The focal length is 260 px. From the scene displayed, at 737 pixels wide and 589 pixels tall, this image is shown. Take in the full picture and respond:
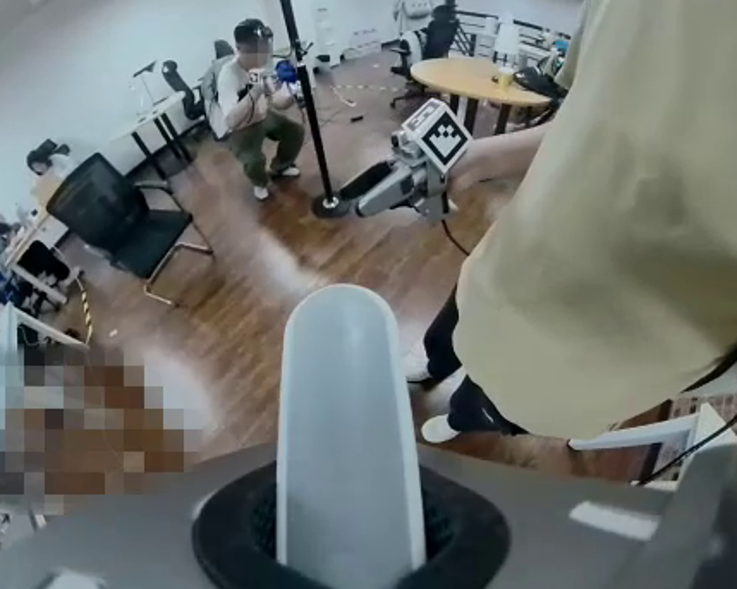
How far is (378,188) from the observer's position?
13.25 inches

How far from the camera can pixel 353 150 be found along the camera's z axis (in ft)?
7.397

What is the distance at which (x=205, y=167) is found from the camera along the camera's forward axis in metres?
2.339

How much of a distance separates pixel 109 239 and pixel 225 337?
37.88 inches

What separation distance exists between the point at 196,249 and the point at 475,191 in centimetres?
216.4

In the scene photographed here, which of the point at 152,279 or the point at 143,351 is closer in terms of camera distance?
the point at 143,351

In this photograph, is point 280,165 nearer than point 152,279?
No

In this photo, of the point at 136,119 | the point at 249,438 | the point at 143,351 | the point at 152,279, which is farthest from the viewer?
the point at 136,119

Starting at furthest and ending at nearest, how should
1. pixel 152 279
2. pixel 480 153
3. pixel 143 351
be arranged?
pixel 152 279 > pixel 143 351 > pixel 480 153

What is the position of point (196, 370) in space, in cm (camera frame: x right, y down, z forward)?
(-97.3, 42.9, 125.3)

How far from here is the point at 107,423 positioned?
1051 millimetres

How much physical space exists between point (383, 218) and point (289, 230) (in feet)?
2.176

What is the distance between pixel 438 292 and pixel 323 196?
44.20 inches

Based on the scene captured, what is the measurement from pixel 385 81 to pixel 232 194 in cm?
299.1

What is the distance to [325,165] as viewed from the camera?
1.565 meters

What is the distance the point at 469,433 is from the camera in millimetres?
1088

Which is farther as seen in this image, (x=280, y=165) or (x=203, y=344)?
(x=280, y=165)

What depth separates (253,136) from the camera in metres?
1.511

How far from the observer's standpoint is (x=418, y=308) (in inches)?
55.69

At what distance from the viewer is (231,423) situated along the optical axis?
1.110m

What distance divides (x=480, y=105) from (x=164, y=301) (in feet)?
12.397

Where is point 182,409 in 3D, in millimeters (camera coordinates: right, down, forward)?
(-1009, 632, 1134)

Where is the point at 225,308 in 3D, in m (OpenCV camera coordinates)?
(-0.874, 0.079, 1.449)
